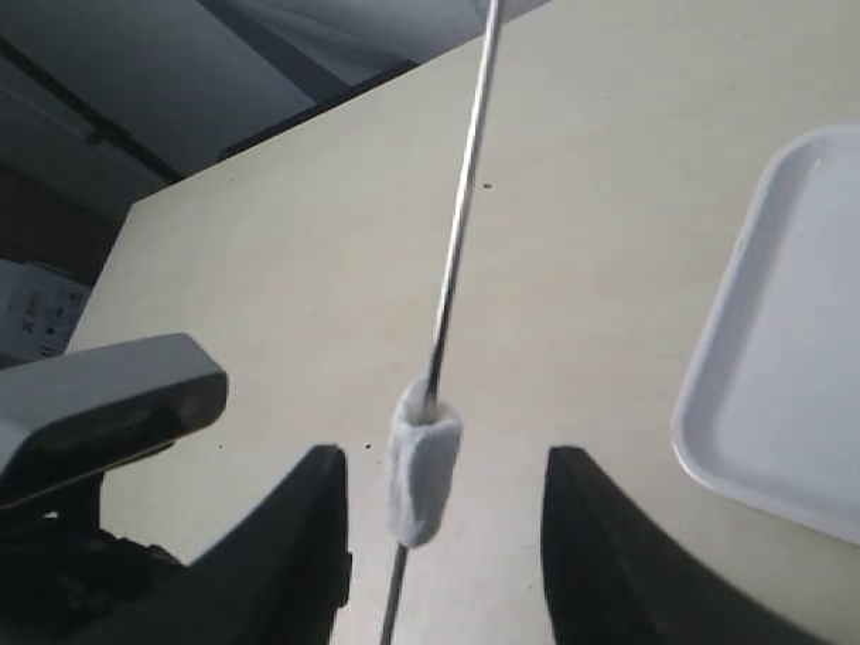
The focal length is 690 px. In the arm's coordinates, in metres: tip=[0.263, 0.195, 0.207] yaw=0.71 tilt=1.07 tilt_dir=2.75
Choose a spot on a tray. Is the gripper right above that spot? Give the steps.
Tray: at (789, 413)
Going straight down, the gripper lands at: (804, 631)
Offset right in the picture: about 0.014 m (as if seen from straight overhead; perspective puts the point's pixel left of the landing spot)
Offset up in the picture: about 0.088 m
Picture right, in the arm's axes = (cos(yaw), sin(yaw)) = (cos(0.71), sin(0.71)) = (0.758, 0.652)
Picture up, in the arm's axes = (-sin(yaw), cos(yaw)) = (-0.652, 0.758)
Move = offset right * picture right + offset up * picture up = 0.014 * (0.758, 0.652) + 0.088 * (-0.652, 0.758) = (-0.047, 0.076) m
New position = tip + move = (0.263, 0.195) + (-0.047, 0.076) = (0.216, 0.271) m
Length of the move = sqrt((-0.047)^2 + 0.076^2) = 0.089 m
Lined up (within 0.02 m)? 0.089 >= 0.02, so no
